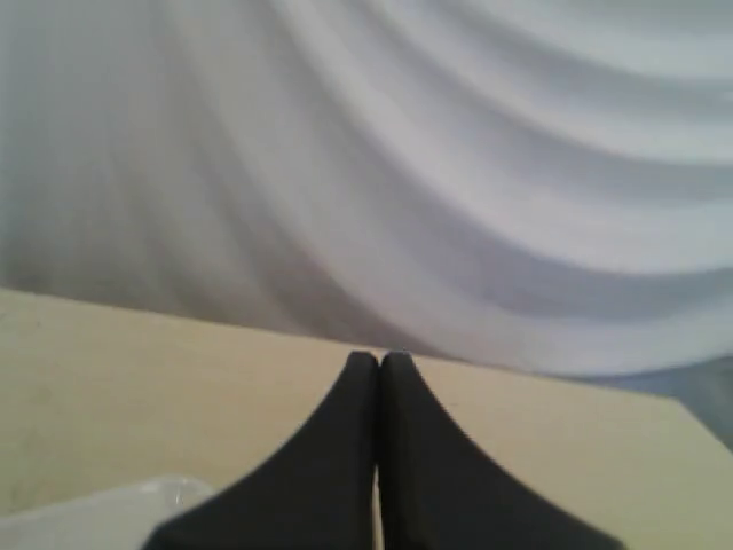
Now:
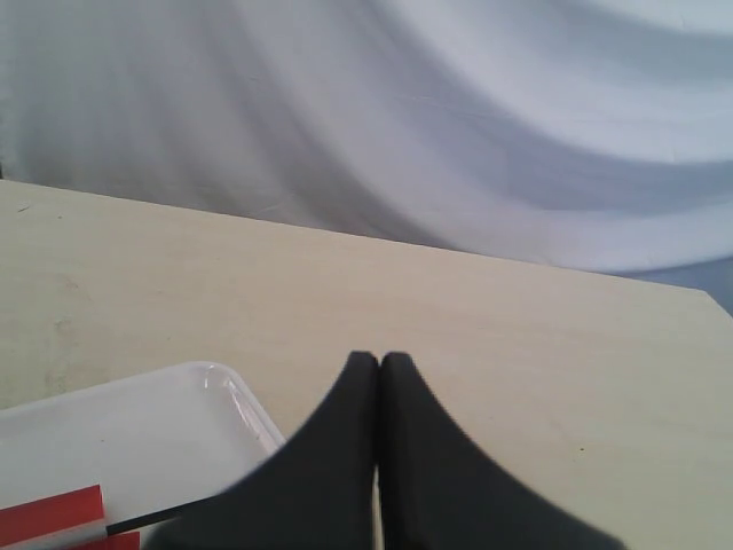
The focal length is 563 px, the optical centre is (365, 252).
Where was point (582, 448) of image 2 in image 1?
out of view
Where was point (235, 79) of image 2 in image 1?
[222, 190]
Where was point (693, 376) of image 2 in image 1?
[671, 487]
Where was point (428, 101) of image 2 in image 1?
[406, 211]
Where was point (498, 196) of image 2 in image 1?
[476, 301]
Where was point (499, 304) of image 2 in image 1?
[477, 412]
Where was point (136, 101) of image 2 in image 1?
[125, 209]
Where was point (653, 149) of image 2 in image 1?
[620, 257]
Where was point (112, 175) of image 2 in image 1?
[95, 280]
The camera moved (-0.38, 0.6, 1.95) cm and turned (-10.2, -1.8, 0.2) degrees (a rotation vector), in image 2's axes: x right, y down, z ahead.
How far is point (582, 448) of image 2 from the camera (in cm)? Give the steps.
Same point in image 1: out of view, so can't triangulate
Estimated depth ≈ 42.9 cm
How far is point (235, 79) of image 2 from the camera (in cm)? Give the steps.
Same point in image 1: (222, 190)
Lens distortion: small
With the camera's turn undone = (222, 190) rotated by (10.2, 1.8, -0.2) degrees = (236, 87)
Shift in y = 87 - 79 = 8 px, too small to triangulate
Estimated depth ≈ 101.3 cm
